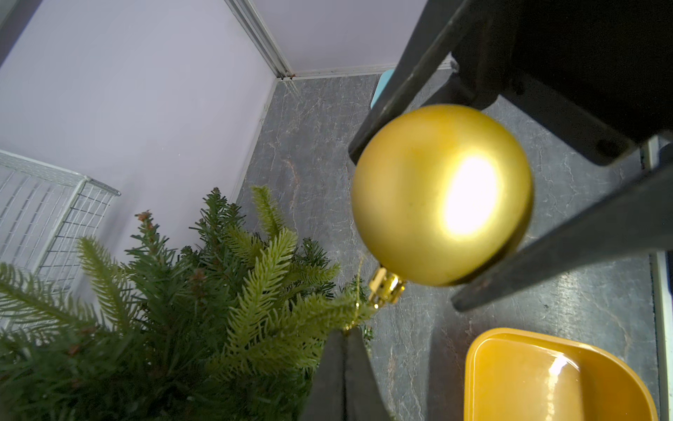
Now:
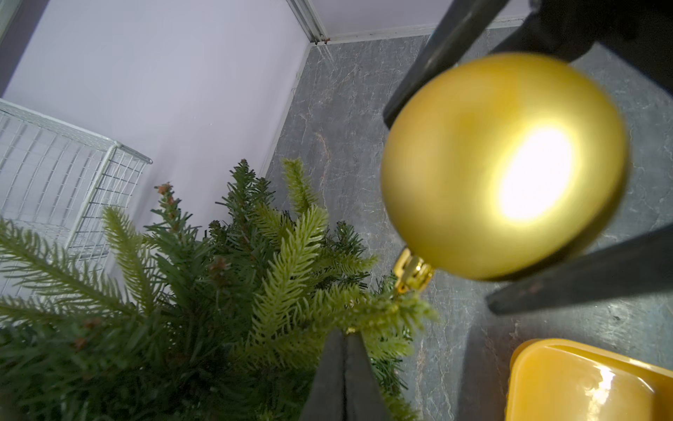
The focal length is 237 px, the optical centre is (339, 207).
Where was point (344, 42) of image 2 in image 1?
[308, 79]
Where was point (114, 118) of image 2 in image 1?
[77, 152]
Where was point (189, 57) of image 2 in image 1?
[158, 92]
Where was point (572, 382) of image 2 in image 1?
[518, 367]
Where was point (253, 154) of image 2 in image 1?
[224, 181]
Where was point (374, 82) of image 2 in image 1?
[336, 114]
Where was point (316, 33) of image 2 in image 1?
[282, 70]
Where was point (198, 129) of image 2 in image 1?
[165, 160]
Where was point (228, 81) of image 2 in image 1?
[196, 114]
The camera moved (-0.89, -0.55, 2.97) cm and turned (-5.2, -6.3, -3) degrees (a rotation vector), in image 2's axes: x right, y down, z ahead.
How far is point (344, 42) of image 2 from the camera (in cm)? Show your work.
In image 1: (308, 79)
Lens distortion: small, but non-square pixels can throw off triangulation
Depth ≈ 55.7 cm
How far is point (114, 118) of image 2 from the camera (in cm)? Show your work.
In image 1: (77, 152)
Lens distortion: small
With the camera's turn undone = (77, 152) rotated by (5.2, 6.3, 3) degrees = (126, 124)
Disparity in x = 126 - 114 = 12 px
Pixels from centre = 126 - 339 = -213 px
Depth = (focal length × move right - pixels from centre × move ahead) / disparity = (237 × (-0.89) - (-213) × 2.97) / 12 = (-210.93 - (-632.61)) / 12 = 421.68 / 12 = 35.1 cm
